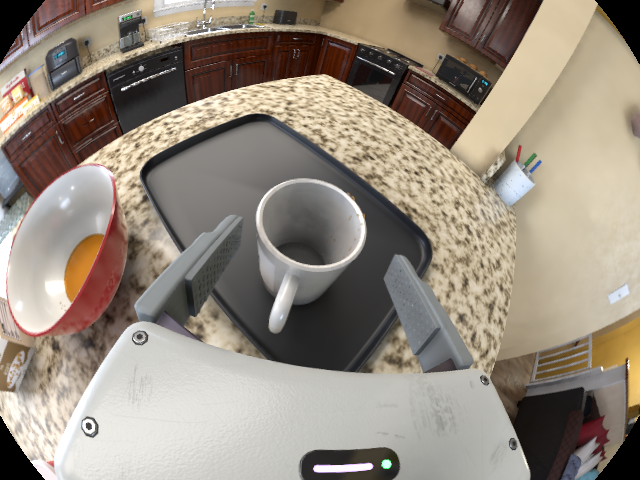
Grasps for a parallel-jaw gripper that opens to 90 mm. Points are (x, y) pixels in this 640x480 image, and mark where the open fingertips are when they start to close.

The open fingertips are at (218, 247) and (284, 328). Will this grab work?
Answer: No

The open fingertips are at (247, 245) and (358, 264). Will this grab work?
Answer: Yes

